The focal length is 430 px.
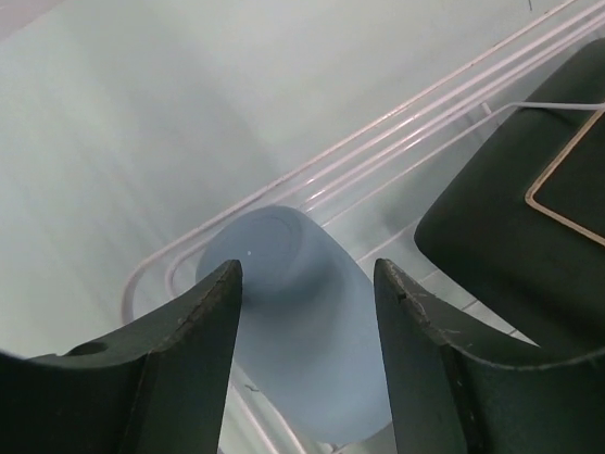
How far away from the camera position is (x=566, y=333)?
18.2 cm

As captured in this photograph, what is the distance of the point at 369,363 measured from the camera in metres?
0.171

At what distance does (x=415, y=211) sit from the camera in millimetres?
273

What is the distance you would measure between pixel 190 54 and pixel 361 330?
7.90 inches

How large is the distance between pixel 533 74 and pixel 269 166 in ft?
0.611

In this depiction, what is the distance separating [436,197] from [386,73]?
87 mm

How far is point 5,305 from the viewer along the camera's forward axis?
0.261 meters

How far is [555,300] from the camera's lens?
185 millimetres

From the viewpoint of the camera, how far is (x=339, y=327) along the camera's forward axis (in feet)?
0.543

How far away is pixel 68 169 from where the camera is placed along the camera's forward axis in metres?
0.262

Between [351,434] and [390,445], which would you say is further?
[390,445]

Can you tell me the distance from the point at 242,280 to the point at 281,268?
16 millimetres

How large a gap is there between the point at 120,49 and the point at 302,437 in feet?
0.883

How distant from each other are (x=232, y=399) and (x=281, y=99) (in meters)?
0.192

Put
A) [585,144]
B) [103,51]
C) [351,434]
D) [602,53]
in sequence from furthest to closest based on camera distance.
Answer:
[103,51] → [602,53] → [585,144] → [351,434]

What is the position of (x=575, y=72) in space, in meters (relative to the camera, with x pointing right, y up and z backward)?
(0.157, 0.089, -0.236)

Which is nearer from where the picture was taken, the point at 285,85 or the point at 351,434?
the point at 351,434

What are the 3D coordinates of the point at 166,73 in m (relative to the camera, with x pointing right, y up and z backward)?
(-0.085, 0.096, -0.265)

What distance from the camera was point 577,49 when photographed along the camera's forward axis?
276 millimetres

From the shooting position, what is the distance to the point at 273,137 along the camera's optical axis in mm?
268

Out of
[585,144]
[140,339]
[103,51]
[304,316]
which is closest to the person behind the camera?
[140,339]

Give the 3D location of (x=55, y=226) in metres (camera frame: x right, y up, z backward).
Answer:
(-0.151, 0.000, -0.262)

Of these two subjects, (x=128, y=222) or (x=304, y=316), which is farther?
(x=128, y=222)
